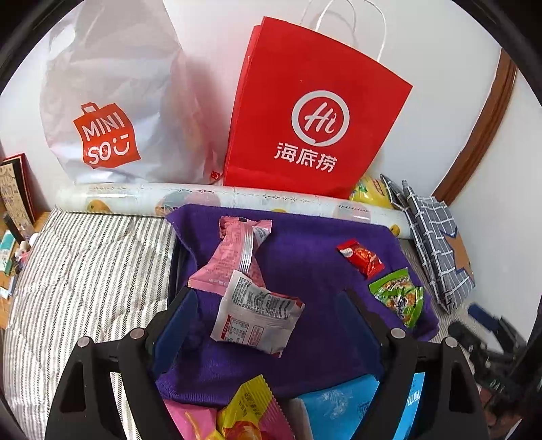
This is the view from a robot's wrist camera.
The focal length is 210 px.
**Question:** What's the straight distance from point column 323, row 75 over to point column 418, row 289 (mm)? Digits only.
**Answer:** 292

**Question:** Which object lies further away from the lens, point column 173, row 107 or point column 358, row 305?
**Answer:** point column 173, row 107

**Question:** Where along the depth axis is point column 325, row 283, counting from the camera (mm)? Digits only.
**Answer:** 248

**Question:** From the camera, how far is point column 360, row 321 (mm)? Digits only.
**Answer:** 81

